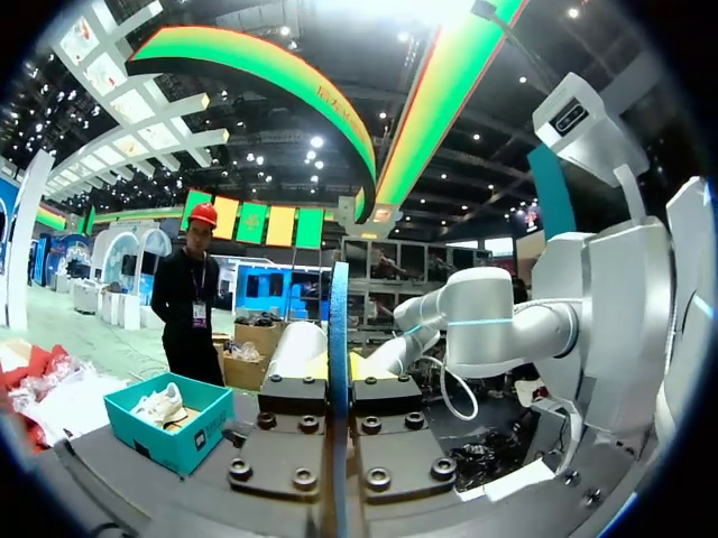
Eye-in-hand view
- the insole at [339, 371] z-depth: 0.090 metres
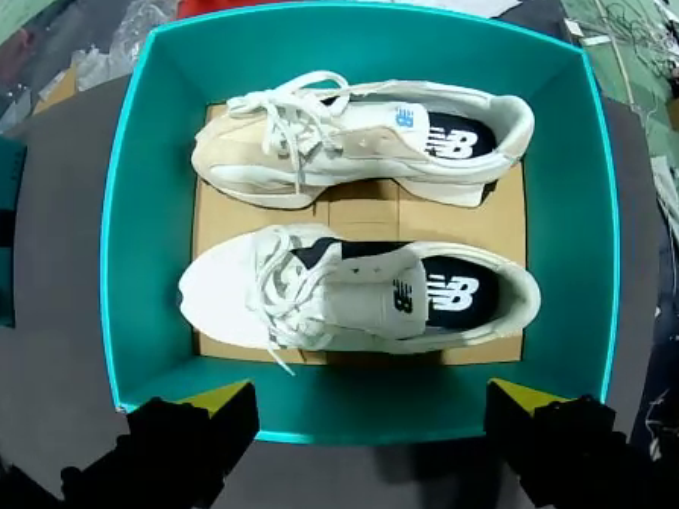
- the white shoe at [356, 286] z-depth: 0.209 metres
